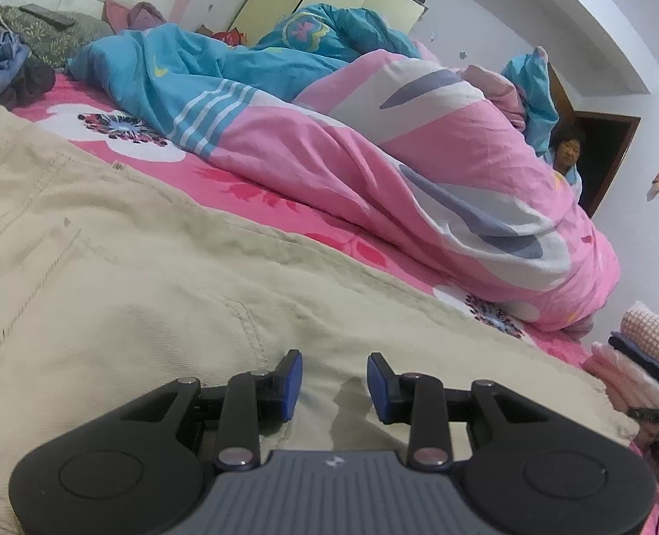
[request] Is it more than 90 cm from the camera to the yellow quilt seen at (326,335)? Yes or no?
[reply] I can't tell, because I don't see any yellow quilt.
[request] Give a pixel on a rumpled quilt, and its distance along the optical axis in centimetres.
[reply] (420,166), 46 cm
